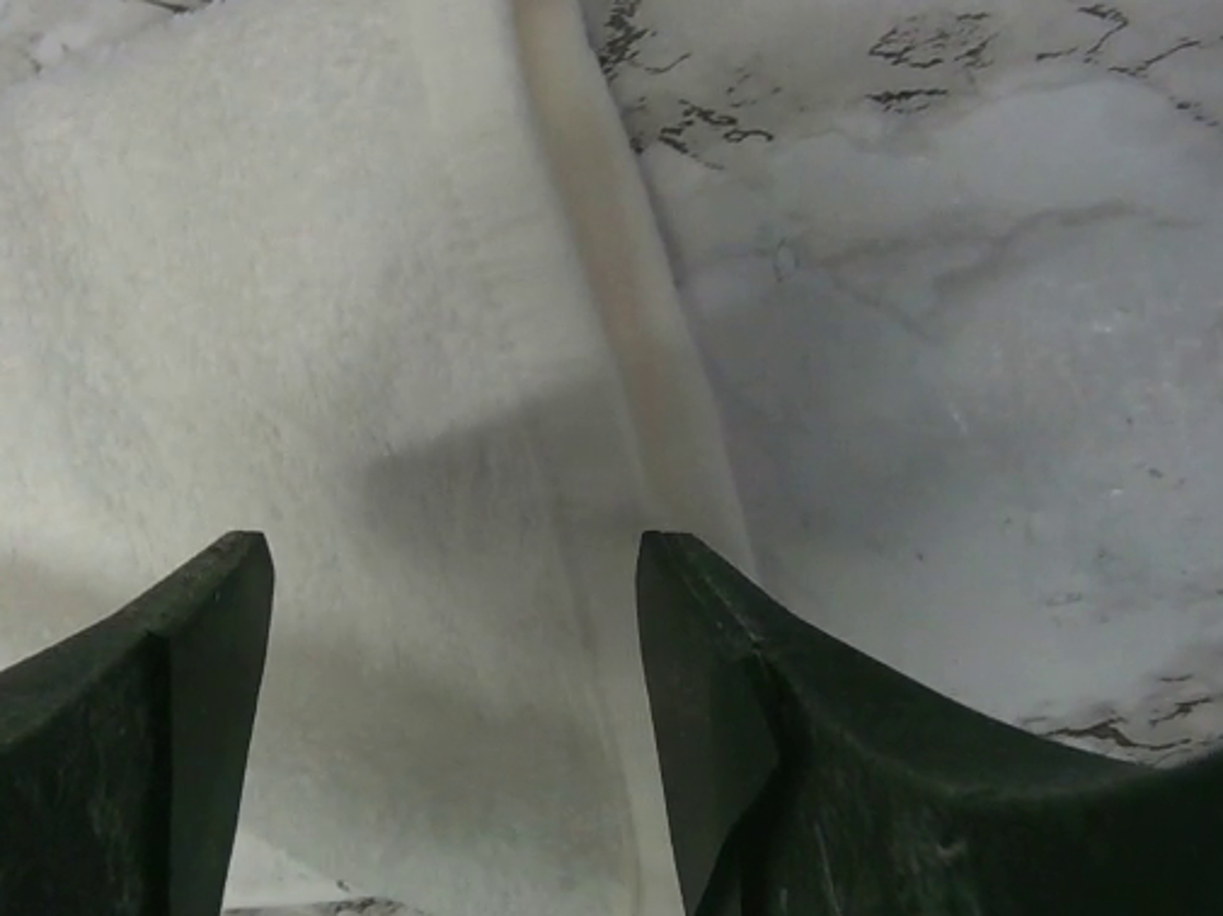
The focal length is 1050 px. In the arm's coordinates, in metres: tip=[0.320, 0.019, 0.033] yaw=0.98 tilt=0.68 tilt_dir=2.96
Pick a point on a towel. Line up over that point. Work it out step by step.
Towel: pixel (243, 289)
Where the gripper would land: (474, 533)
Gap right in the picture ≈ -0.035 m
Gap up in the picture ≈ 0.036 m
Picture right, in the arm's axes = (cos(yaw), sin(yaw)) = (cos(0.98), sin(0.98)) = (0.557, 0.830)
Picture up, in the arm's axes = (-sin(yaw), cos(yaw)) = (-0.830, 0.557)
Move = gap right · picture right + gap up · picture up = -0.035 · (0.557, 0.830) + 0.036 · (-0.830, 0.557) = (-0.049, -0.009) m
New position = tip + move = (0.320, 0.019) + (-0.049, -0.009) = (0.271, 0.010) m
Length of the move = √((-0.049)² + (-0.009)²) = 0.050 m
Already lined up (within 0.02 m)? 0.050 ≥ 0.02, so no
